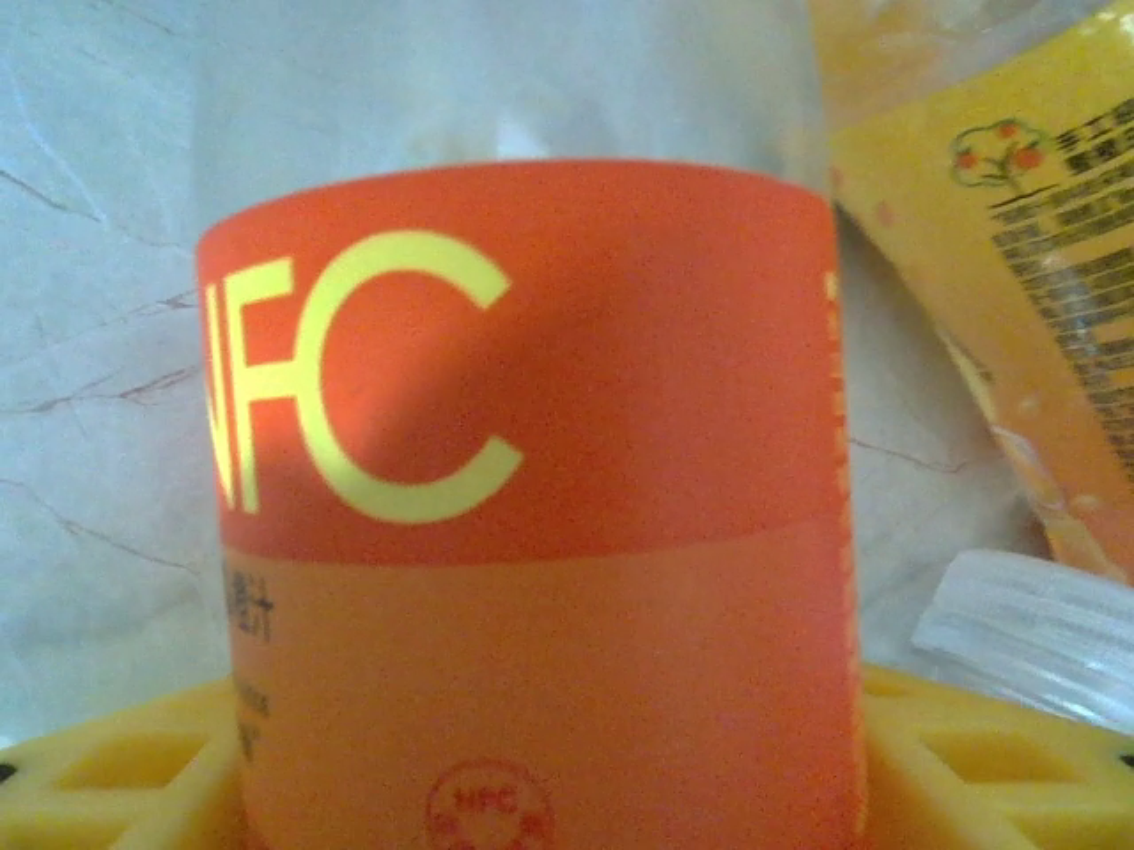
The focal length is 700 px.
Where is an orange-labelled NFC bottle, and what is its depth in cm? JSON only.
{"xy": [534, 498], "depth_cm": 4.6}
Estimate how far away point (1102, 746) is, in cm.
6.5
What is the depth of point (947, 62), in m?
0.07
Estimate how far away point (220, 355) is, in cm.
5.4
